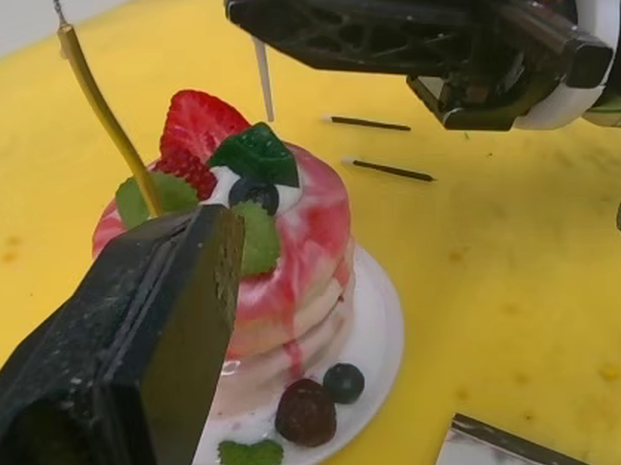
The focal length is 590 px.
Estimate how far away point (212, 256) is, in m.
0.083
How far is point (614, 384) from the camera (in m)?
0.228
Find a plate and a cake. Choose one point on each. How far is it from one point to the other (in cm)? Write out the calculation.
Plate: at (374, 344), depth ≈ 22.7 cm
Cake: at (295, 307), depth ≈ 18.1 cm
Gap across the image ≈ 3.4 cm
Depth gap = 22.7 − 18.1 = 4.6 cm
Distance = √(gap across the image² + depth gap²) = √(3.4² + 4.6²) = 5.7 cm
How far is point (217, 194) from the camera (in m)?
0.185
